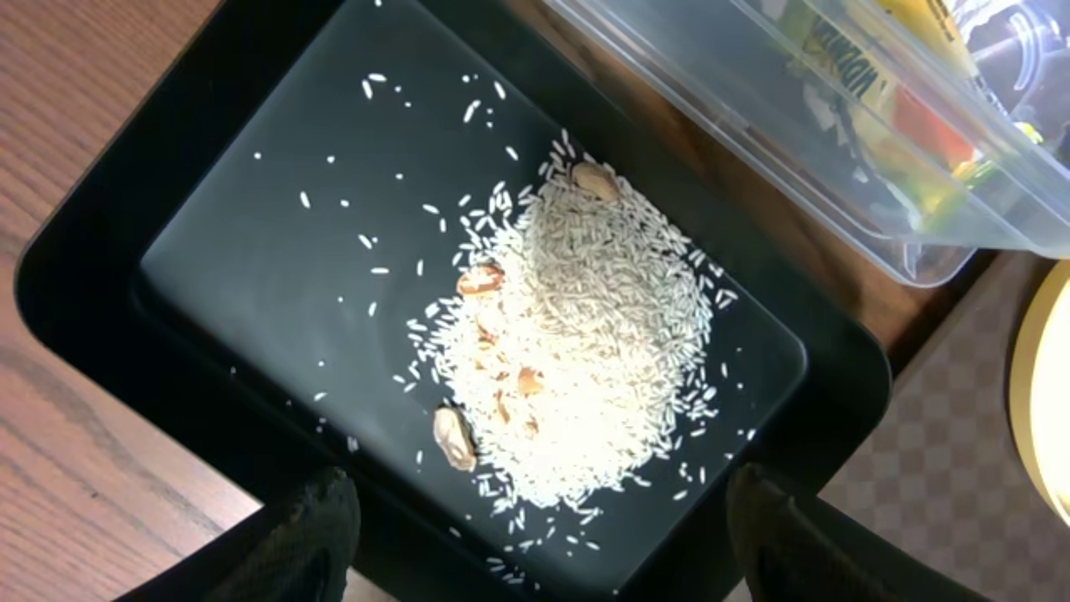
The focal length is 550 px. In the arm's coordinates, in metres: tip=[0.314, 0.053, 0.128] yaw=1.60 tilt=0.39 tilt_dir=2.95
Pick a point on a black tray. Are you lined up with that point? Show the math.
Black tray: at (157, 331)
Spot straight below the gripper: (508, 357)
Error right in the picture: about -0.142 m
Error up in the picture: about 0.011 m
Picture right, in the arm's axes = (cos(yaw), sin(yaw)) = (cos(1.60), sin(1.60)) = (-0.029, 1.000)
Picture up, in the arm's axes = (-sin(yaw), cos(yaw)) = (-1.000, -0.029)
Move = error right * picture right + error up * picture up = -0.142 * (-0.029, 1.000) + 0.011 * (-1.000, -0.029) = (-0.007, -0.142) m
Target = tip + move = (0.314, 0.053) + (-0.007, -0.142) = (0.307, -0.089) m
Distance to move = sqrt((-0.007)^2 + (-0.142)^2) = 0.142 m
Lined up (within 0.02 m)? 0.142 >= 0.02, so no
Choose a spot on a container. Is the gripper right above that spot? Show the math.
Container: at (893, 126)
Spot straight below the gripper: (508, 357)
Error right in the picture: about 0.123 m
Error up in the picture: about 0.084 m
Picture right, in the arm's axes = (cos(yaw), sin(yaw)) = (cos(1.60), sin(1.60)) = (-0.029, 1.000)
Picture up, in the arm's axes = (-sin(yaw), cos(yaw)) = (-1.000, -0.029)
Move = error right * picture right + error up * picture up = 0.123 * (-0.029, 1.000) + 0.084 * (-1.000, -0.029) = (-0.088, 0.121) m
Target = tip + move = (0.314, 0.053) + (-0.088, 0.121) = (0.226, 0.174) m
Distance to move = sqrt((-0.088)^2 + 0.121^2) = 0.150 m
Lined up (within 0.02 m)? 0.150 >= 0.02, so no
